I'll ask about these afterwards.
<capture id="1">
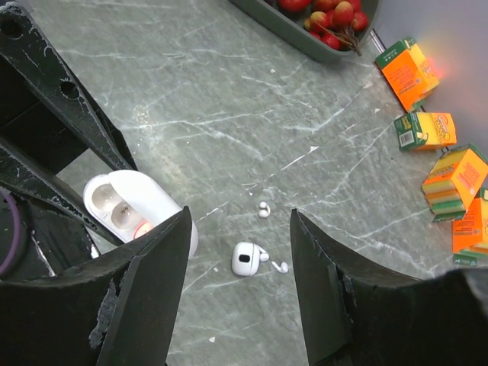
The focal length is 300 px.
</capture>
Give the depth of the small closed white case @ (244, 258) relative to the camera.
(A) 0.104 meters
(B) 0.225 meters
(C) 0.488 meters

C

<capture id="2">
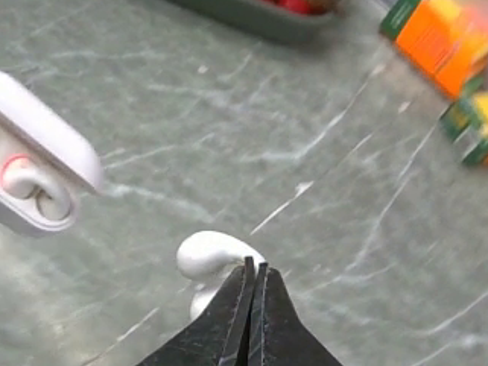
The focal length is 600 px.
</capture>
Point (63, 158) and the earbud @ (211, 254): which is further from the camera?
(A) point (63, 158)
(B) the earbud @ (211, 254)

A

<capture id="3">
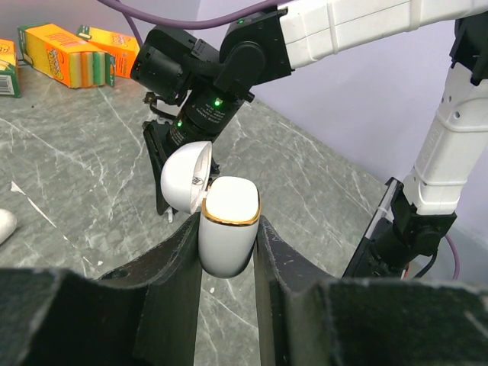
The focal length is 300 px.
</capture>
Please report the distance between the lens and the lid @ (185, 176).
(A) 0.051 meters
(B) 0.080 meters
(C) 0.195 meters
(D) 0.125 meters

D

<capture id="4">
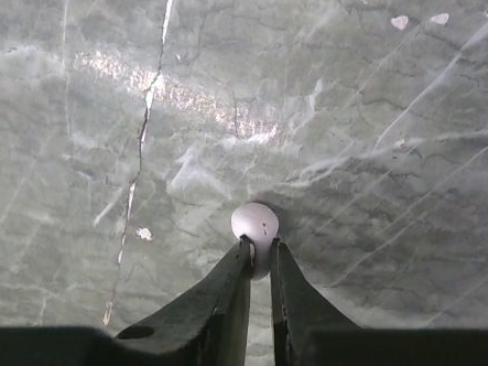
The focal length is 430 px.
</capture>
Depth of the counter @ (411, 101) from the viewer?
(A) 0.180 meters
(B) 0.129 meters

B

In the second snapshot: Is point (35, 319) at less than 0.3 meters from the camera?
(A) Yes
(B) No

B

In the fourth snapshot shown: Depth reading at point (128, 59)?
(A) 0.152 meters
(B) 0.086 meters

A

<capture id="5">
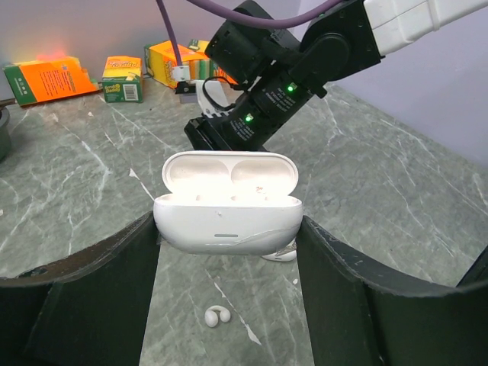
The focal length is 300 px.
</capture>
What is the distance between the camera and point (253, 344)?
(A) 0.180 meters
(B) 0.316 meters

B

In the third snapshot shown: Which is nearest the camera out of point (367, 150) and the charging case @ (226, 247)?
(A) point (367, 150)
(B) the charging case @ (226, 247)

B

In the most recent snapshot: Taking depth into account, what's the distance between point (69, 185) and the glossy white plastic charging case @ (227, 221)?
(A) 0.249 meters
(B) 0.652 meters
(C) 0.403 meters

C

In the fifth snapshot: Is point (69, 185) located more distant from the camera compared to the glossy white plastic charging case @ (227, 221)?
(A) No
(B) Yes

B

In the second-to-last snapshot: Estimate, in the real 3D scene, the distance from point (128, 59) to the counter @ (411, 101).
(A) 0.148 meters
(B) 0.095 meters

B

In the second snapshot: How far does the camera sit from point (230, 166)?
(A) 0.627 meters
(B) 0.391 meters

A

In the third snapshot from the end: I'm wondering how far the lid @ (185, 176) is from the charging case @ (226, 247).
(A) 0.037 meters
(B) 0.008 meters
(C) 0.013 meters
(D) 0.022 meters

A

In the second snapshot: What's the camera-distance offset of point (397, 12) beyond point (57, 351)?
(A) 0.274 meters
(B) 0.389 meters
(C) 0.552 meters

A

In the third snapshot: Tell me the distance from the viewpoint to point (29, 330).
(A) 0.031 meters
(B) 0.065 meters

A

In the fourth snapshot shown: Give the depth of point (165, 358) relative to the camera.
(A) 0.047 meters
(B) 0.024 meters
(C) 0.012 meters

A

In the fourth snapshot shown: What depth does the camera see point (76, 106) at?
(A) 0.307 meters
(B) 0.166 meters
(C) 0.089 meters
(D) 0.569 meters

B

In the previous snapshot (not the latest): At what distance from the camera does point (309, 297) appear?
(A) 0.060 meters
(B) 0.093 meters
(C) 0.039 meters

B

